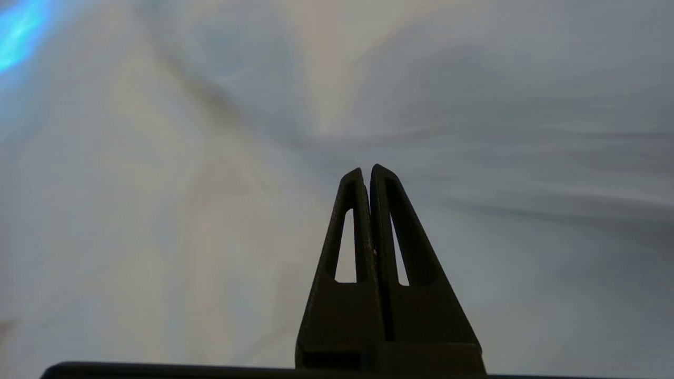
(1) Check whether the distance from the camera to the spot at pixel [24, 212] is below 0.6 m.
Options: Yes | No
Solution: Yes
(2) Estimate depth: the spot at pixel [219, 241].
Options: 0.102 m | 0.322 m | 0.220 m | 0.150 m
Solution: 0.322 m
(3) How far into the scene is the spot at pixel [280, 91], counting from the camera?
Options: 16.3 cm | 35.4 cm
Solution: 35.4 cm
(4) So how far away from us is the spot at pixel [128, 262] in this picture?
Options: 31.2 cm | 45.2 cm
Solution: 31.2 cm
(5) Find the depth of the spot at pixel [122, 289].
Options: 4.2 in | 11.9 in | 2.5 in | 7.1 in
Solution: 11.9 in
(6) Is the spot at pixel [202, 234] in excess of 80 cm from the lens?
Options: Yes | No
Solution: No
